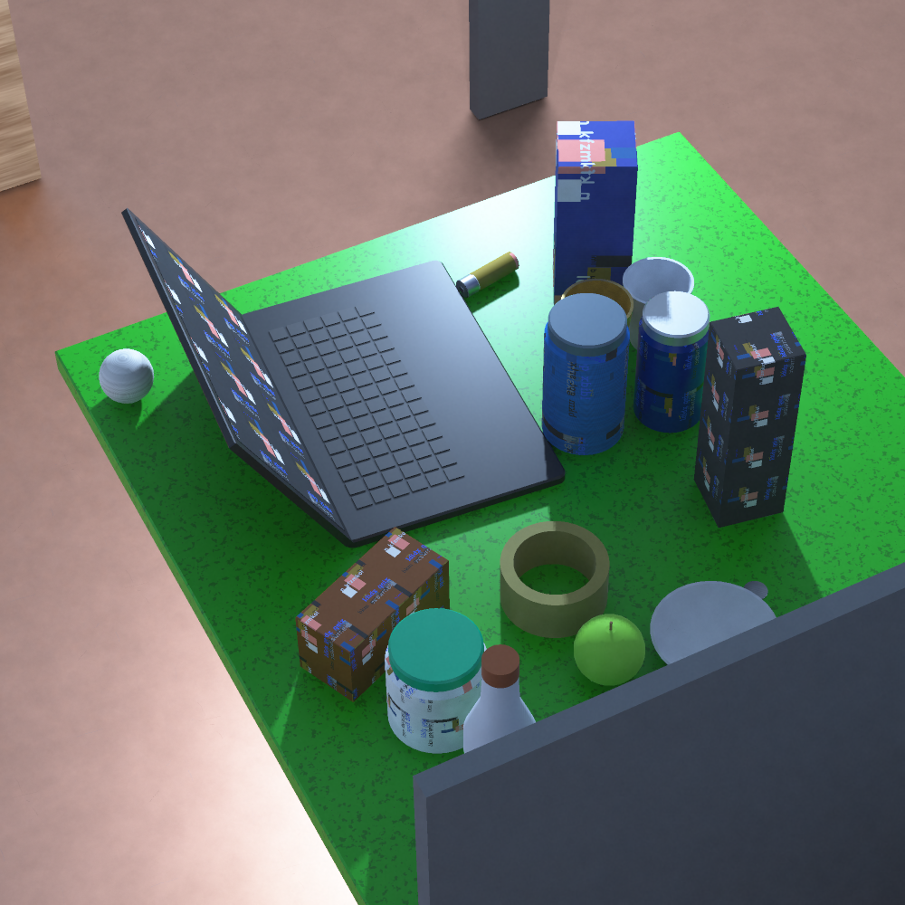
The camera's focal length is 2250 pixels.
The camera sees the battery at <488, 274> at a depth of 2.36 m.
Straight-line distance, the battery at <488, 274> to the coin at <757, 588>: 0.48 m.
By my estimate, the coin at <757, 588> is 2.09 m from the camera.
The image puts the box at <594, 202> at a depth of 2.23 m.
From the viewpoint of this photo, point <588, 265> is 2.30 m away.
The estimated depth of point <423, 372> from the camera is 2.28 m.
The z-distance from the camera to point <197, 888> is 2.77 m.
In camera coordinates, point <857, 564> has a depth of 2.12 m.
